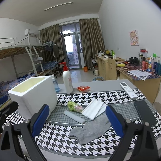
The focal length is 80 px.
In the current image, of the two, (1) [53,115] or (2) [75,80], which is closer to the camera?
(1) [53,115]

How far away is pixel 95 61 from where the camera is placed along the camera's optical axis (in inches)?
122.33

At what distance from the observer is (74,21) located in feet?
10.212

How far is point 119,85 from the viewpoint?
1.619 ft

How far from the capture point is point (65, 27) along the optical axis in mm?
3371

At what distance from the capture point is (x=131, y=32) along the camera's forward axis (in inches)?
41.26

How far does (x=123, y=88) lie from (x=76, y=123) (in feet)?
1.155

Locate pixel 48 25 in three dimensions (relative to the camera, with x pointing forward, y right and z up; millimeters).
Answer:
(3157, -1742, 3144)

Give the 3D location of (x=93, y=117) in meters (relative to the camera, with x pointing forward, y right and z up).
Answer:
(0.269, 0.054, -0.144)

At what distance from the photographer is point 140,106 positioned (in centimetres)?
25.5

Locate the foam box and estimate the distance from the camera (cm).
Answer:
(33,94), 22.9 cm

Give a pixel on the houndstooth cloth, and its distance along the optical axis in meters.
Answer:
(102,97), 0.397 meters

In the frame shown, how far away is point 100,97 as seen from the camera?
40.6 cm

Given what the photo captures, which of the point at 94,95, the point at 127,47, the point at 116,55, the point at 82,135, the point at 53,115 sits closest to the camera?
the point at 82,135

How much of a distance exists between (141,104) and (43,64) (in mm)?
3929

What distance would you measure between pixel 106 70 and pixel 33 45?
223.7 centimetres

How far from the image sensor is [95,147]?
0.161 metres

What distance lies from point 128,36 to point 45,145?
1.978 meters

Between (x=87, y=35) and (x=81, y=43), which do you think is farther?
(x=81, y=43)
